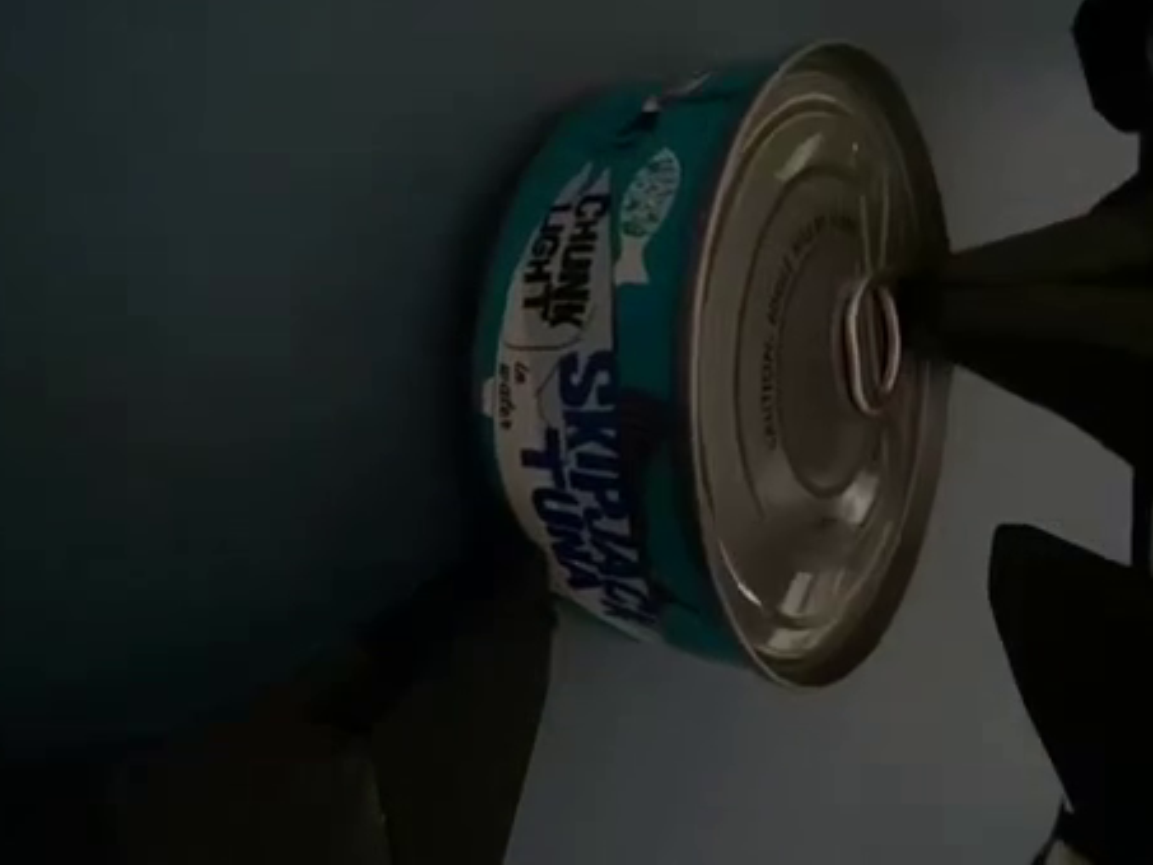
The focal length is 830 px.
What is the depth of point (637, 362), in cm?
9.1
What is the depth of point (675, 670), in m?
0.14
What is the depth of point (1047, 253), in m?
0.13
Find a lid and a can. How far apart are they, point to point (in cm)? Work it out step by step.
Lid: at (818, 405), depth ≈ 11.4 cm
Can: at (716, 405), depth ≈ 9.3 cm
Difference across the image ≈ 1.4 cm
Depth difference = 11.4 - 9.3 = 2.1 cm
Distance = √(difference across the image² + depth difference²) = √(1.4² + 2.1²) = 2.5 cm
